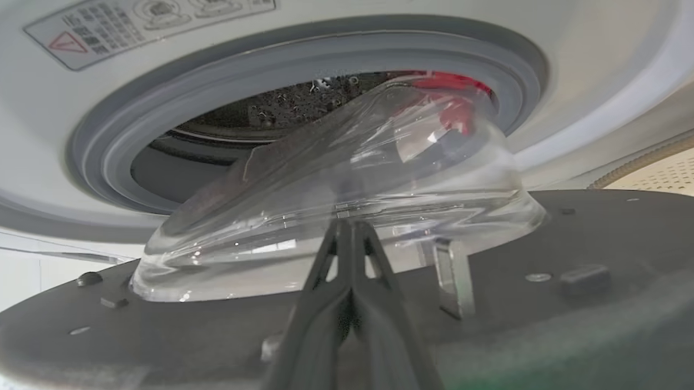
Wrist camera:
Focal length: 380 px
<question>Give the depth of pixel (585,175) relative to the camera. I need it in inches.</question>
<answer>Roughly 15.8 inches.</answer>
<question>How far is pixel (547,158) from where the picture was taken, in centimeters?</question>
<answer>Roughly 35.6 centimeters.</answer>
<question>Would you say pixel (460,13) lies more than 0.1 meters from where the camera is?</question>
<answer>Yes.</answer>
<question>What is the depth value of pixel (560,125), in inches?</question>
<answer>Roughly 11.6 inches.</answer>
